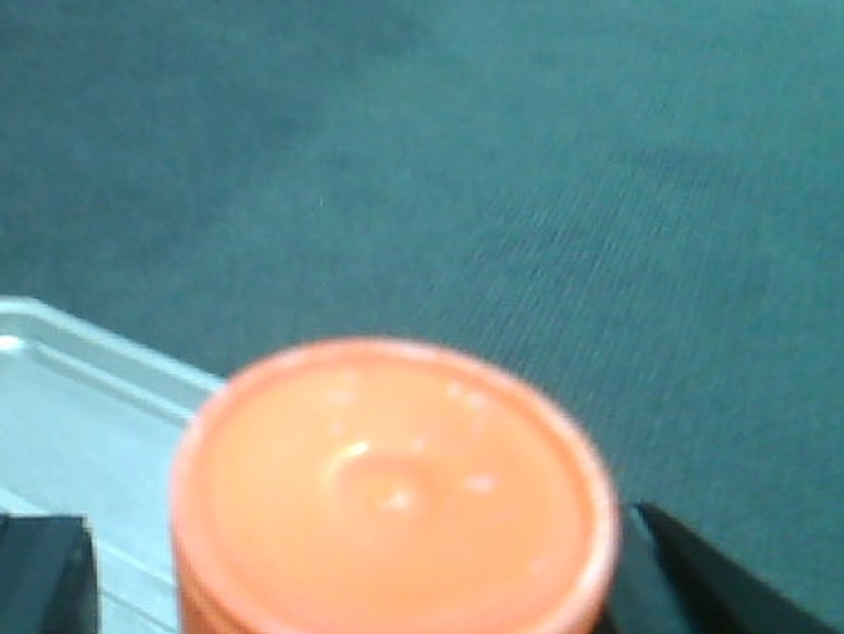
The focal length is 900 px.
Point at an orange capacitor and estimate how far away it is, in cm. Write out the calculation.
Pixel: (390, 546)
Endpoints: (174, 565), (616, 565)
Apparent size = 616 − 174 = 442 px
Actual size ≈ 3.9 cm
Depth = focal length × actual size / apparent size = 900 × 3.9 / 442 = 7.9 cm
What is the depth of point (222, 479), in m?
0.083
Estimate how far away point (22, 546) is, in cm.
9.3
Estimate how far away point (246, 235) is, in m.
0.276
